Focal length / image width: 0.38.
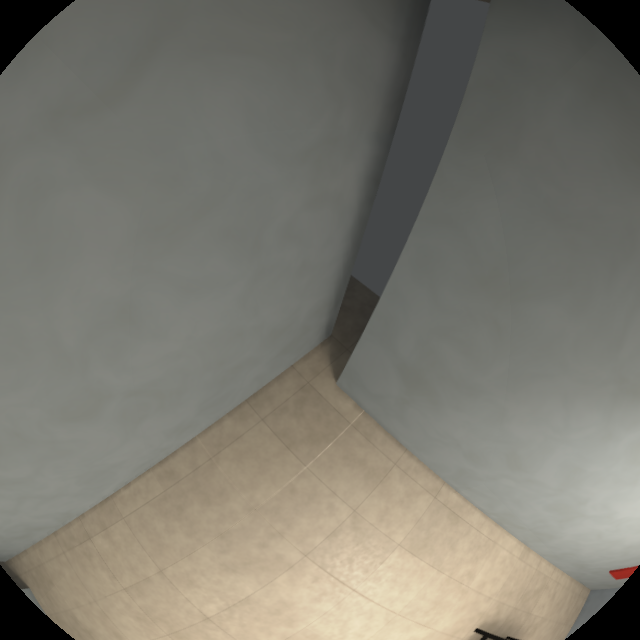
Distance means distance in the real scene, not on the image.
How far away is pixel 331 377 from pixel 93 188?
2.392 meters

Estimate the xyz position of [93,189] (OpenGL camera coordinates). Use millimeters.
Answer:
(-606, 349, -377)

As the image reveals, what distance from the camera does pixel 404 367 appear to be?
5.071ft

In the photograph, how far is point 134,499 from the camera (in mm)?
1303

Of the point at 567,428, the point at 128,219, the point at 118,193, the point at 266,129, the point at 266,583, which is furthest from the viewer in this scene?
the point at 266,583

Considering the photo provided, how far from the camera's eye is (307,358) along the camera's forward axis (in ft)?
8.351

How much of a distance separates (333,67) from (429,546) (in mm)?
3394

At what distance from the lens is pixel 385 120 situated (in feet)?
3.209

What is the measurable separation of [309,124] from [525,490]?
2.741 metres

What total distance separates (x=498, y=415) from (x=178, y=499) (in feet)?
8.288

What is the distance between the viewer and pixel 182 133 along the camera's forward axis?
47.0cm

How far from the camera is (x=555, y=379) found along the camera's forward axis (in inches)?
29.49

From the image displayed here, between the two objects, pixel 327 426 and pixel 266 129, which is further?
pixel 327 426

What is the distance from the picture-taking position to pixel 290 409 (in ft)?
7.147

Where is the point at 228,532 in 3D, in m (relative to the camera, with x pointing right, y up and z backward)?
(-0.763, -1.771, -1.371)

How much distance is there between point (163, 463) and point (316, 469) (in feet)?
4.626

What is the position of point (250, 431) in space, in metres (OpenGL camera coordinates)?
(-0.630, -1.011, -1.983)

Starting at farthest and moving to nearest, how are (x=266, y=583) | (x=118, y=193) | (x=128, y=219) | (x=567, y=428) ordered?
1. (x=266, y=583)
2. (x=567, y=428)
3. (x=128, y=219)
4. (x=118, y=193)

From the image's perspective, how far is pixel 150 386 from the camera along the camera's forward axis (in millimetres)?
1043

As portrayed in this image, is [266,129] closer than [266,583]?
Yes

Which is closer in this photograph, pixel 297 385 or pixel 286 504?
pixel 286 504

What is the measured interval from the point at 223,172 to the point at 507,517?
343.6 cm

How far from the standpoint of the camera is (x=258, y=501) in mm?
1603
